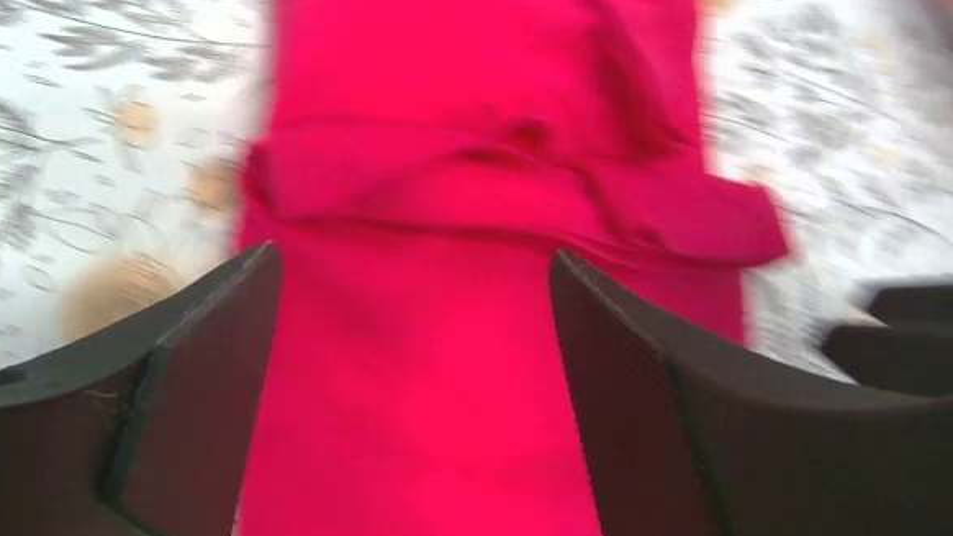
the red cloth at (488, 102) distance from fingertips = 13.7 centimeters.
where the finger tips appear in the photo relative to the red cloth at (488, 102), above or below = Below.
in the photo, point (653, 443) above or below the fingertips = Below.
